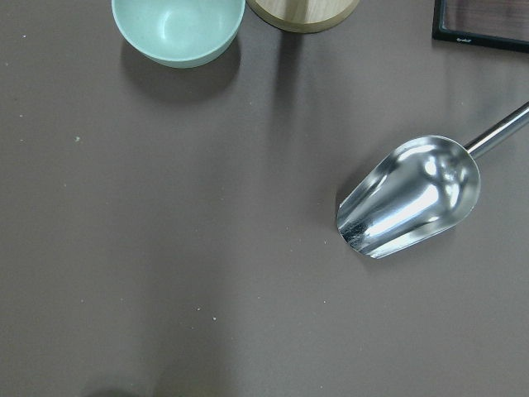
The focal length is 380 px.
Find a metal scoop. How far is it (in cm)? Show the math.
Location: (421, 190)
Edge pixels: (419, 137), (460, 220)
Size in pixels = sqrt((460 - 419)^2 + (220 - 137)^2) = 93 px
Physical size ≈ 9.4 cm
Distance = focal length * physical size / size in pixels = 380 * 9.4 / 93 = 38.4 cm
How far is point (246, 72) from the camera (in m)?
0.44
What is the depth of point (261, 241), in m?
0.42
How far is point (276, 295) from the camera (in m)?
0.41
